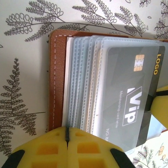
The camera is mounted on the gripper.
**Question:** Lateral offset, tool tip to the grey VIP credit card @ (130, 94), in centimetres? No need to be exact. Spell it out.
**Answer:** Right by five centimetres.

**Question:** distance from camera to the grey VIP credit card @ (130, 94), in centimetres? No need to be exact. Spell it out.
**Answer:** Ten centimetres.

